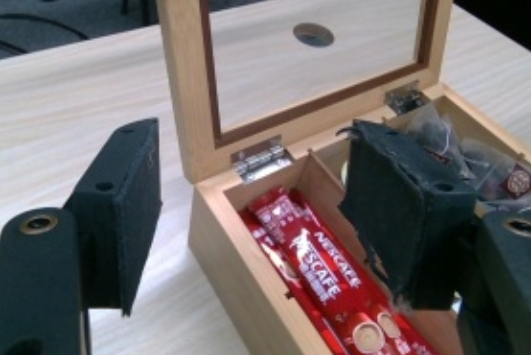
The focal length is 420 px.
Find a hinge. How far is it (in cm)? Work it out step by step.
Location: (263, 158)
Opposite edges: (254, 146), (267, 174)
Apparent size = √((267 - 254)² + (174 - 146)²) = 31 px
Actual size ≈ 1.9 cm
Distance from the camera = focal length × actual size / apparent size = 420 × 1.9 / 31 = 25.7 cm
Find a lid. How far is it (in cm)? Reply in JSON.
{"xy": [296, 64], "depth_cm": 26.2}
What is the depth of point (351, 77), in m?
0.29
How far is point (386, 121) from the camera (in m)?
0.30
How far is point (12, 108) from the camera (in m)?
0.37
